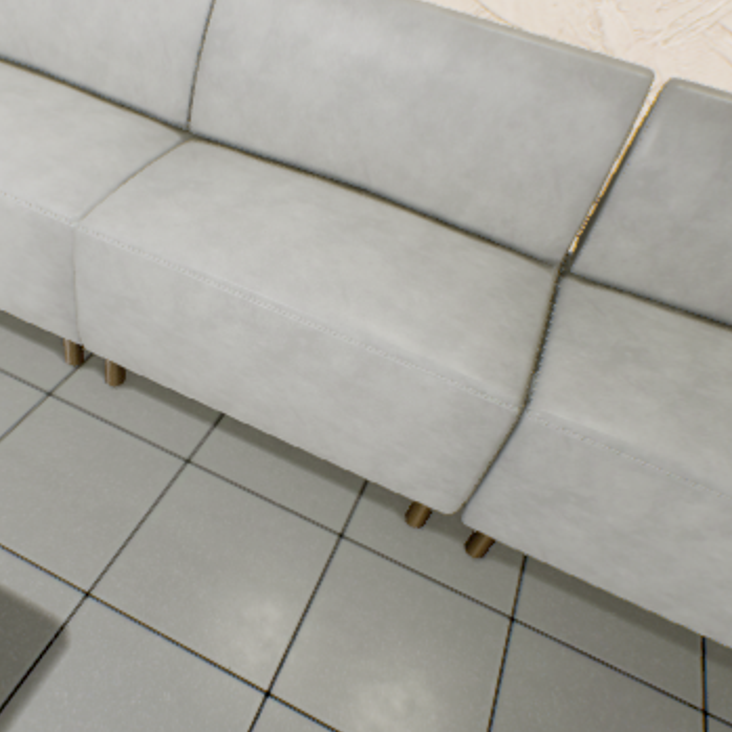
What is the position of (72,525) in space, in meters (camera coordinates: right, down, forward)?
(-0.79, 0.43, 1.68)

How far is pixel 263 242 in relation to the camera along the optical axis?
1741mm

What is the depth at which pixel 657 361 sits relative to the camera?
5.82 ft

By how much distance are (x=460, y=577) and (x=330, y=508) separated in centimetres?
41

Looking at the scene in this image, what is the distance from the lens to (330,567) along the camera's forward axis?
1816mm

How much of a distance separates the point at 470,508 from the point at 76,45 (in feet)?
6.05

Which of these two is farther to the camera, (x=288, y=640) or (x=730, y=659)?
(x=730, y=659)

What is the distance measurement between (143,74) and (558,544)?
1.81 meters

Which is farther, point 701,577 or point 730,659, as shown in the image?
point 730,659

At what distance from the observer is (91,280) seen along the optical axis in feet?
5.74

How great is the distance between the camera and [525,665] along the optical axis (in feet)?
5.82

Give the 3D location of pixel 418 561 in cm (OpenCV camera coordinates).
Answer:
(13, 55, 191)

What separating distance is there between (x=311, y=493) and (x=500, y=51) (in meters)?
1.30

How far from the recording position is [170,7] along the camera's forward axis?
6.45ft

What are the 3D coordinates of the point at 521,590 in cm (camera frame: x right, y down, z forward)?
(41, 63, 194)

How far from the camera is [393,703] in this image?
159cm

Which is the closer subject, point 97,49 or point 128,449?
point 128,449

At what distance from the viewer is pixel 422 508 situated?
1.93m

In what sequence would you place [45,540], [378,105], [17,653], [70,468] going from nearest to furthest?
[17,653] < [45,540] < [70,468] < [378,105]

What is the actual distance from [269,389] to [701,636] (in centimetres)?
138

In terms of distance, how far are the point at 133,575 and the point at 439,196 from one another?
1.34m

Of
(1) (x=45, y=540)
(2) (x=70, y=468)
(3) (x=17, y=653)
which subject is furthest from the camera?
(2) (x=70, y=468)

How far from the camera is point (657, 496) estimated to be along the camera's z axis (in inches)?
62.6
